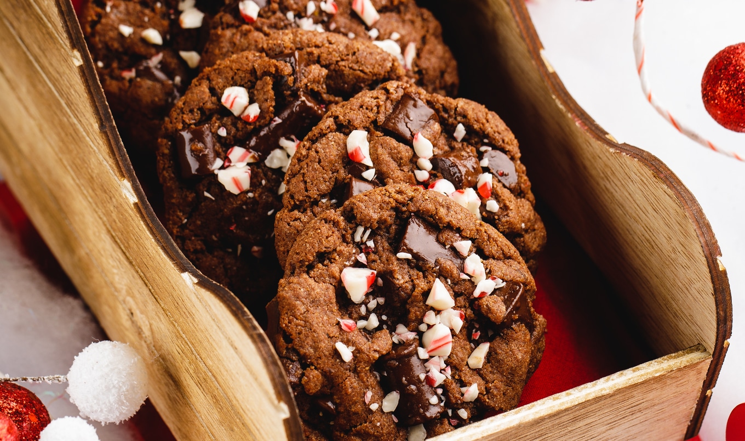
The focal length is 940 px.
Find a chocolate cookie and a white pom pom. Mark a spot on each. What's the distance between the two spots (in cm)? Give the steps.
Chocolate cookie: pixel (252, 151), depth ≈ 28.2 cm
White pom pom: pixel (108, 381), depth ≈ 27.4 cm
Offset across the image ≈ 7.9 cm
Depth offset = 28.2 - 27.4 = 0.8 cm
Distance = √(offset across the image² + depth offset²) = √(7.9² + 0.8²) = 7.9 cm
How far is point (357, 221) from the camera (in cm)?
25.7
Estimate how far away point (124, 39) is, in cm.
32.0
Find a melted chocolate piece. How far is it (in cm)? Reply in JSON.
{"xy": [409, 384], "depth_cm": 25.2}
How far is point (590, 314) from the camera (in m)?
0.32
